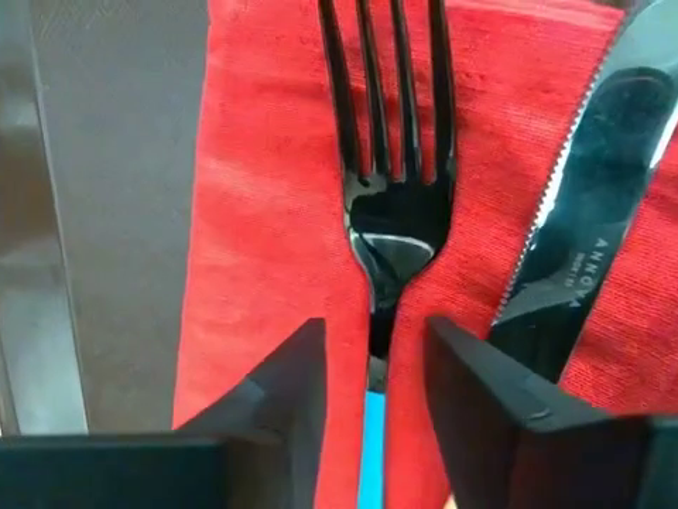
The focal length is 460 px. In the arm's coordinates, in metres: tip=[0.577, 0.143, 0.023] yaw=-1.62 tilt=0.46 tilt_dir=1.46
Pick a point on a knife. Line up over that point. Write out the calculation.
Knife: pixel (641, 85)
Where the gripper would land: (373, 334)
Offset right in the picture ≈ 0.045 m
Offset up in the picture ≈ 0.055 m
Picture right, in the arm's axes = (cos(yaw), sin(yaw)) = (cos(-1.62), sin(-1.62)) = (-0.049, -0.999)
Picture up, in the arm's axes = (-sin(yaw), cos(yaw)) = (0.999, -0.049)
Move = offset right × picture right + offset up × picture up = 0.045 × (-0.049, -0.999) + 0.055 × (0.999, -0.049) = (0.053, -0.048) m
Goal = tip + move = (0.577, 0.143) + (0.053, -0.048) = (0.630, 0.095) m
Distance to move = √(0.053² + (-0.048)²) = 0.072 m
Lined up to begin with (within 0.02 m)? 0.072 ≥ 0.02, so no
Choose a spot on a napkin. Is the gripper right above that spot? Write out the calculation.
Napkin: pixel (274, 273)
Where the gripper would land: (373, 334)
Offset right in the picture ≈ -0.027 m
Offset up in the picture ≈ 0.011 m
Picture right, in the arm's axes = (cos(yaw), sin(yaw)) = (cos(-1.62), sin(-1.62)) = (-0.049, -0.999)
Picture up, in the arm's axes = (-sin(yaw), cos(yaw)) = (0.999, -0.049)
Move = offset right × picture right + offset up × picture up = -0.027 × (-0.049, -0.999) + 0.011 × (0.999, -0.049) = (0.012, 0.026) m
Goal = tip + move = (0.577, 0.143) + (0.012, 0.026) = (0.589, 0.169) m
Distance to move = √(0.012² + 0.026²) = 0.029 m
Lined up (within 0.02 m)? 0.029 ≥ 0.02, so no
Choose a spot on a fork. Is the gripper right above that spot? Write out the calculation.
Fork: pixel (397, 204)
Where the gripper would land: (373, 334)
Offset right in the picture ≈ 0.004 m
Offset up in the picture ≈ 0.031 m
Picture right, in the arm's axes = (cos(yaw), sin(yaw)) = (cos(-1.62), sin(-1.62)) = (-0.049, -0.999)
Picture up, in the arm's axes = (-sin(yaw), cos(yaw)) = (0.999, -0.049)
Move = offset right × picture right + offset up × picture up = 0.004 × (-0.049, -0.999) + 0.031 × (0.999, -0.049) = (0.031, -0.006) m
Goal = tip + move = (0.577, 0.143) + (0.031, -0.006) = (0.608, 0.137) m
Distance to move = √(0.031² + (-0.006)²) = 0.032 m
Lined up (within 0.02 m)? 0.032 ≥ 0.02, so no
